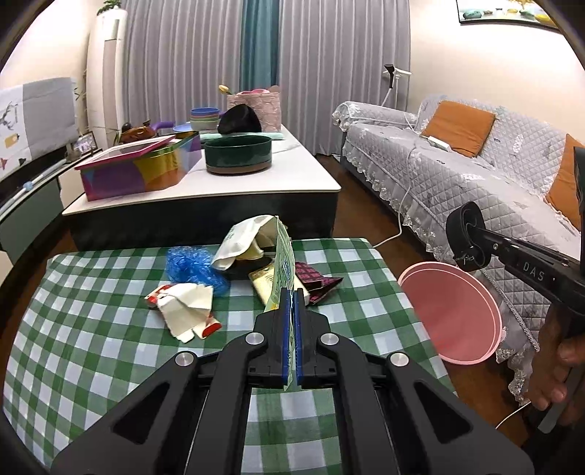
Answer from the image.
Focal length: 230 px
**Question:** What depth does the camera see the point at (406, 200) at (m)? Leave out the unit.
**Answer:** 0.923

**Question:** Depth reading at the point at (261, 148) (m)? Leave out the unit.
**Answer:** 0.401

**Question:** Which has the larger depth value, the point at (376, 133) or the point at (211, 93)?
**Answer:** point at (211, 93)

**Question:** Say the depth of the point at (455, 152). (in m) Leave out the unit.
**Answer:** 1.010

